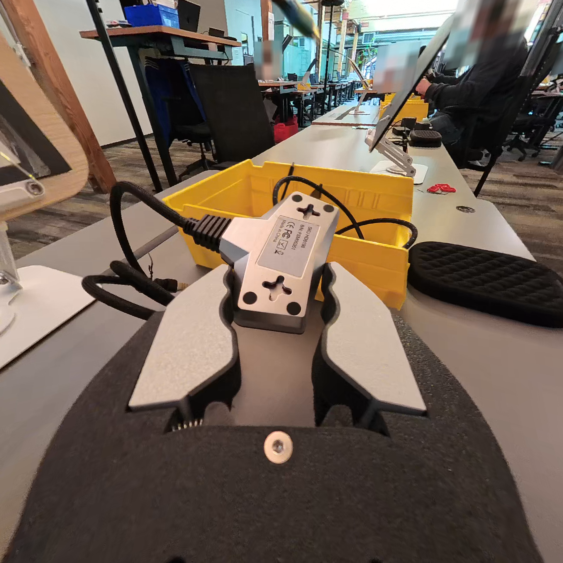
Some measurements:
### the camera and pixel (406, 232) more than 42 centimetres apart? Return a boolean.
False

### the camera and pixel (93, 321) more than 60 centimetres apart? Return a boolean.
False

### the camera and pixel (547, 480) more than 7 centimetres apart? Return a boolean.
True

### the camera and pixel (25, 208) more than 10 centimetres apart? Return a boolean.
True

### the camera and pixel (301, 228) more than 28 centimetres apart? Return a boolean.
False

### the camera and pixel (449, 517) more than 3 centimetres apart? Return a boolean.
True

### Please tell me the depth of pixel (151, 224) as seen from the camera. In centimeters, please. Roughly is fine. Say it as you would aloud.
Forty-six centimetres

